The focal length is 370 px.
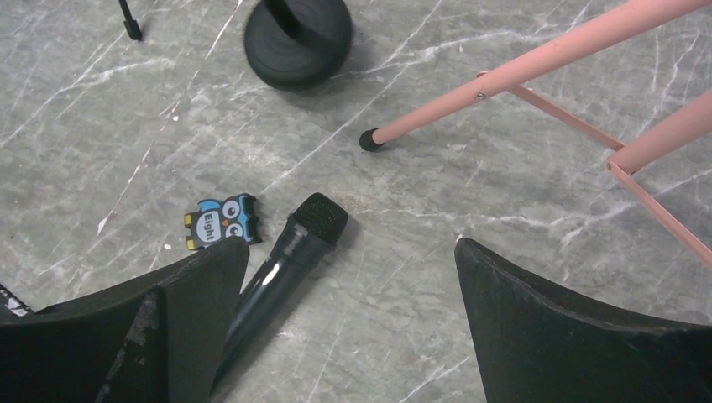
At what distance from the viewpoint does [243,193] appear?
0.35 m

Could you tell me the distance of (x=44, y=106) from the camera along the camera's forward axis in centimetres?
44.4

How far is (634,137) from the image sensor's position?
0.31 m

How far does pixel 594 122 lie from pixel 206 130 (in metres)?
0.38

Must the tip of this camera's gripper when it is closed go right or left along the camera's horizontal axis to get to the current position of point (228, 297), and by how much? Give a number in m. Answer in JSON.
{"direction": "left", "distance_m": 0.043}

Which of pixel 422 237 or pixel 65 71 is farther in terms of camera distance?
pixel 65 71

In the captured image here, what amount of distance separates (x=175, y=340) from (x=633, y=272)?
33.4cm

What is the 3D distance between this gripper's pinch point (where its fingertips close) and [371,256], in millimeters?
187

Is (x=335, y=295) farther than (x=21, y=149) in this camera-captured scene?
No

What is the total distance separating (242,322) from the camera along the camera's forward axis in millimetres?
308

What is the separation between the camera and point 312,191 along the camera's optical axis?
1.170 feet

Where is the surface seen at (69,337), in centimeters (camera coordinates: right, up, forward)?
(-5.0, -2.3, 6.1)

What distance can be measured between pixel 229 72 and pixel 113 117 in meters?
0.15

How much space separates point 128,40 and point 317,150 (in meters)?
0.29

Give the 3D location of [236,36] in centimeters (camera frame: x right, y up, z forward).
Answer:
(-14.4, 18.6, 41.2)

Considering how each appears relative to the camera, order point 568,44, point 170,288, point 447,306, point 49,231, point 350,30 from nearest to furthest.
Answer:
point 170,288 → point 568,44 → point 447,306 → point 350,30 → point 49,231

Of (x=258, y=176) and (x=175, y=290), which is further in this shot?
(x=258, y=176)

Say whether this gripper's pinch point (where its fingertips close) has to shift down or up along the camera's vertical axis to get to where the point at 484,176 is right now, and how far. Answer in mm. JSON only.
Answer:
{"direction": "up", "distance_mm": 40}

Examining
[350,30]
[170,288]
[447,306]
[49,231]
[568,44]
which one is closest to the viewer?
[170,288]

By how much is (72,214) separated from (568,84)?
53.3 cm

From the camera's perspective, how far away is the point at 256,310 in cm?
30.8

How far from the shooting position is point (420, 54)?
0.36 metres

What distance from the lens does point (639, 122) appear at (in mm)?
314

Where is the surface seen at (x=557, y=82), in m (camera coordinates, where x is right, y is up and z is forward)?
(0.180, 0.108, 0.335)

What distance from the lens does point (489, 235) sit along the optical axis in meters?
0.32

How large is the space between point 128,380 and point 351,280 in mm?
260

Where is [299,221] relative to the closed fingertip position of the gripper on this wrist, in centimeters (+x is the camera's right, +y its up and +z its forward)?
(-4.7, 0.1, 15.4)
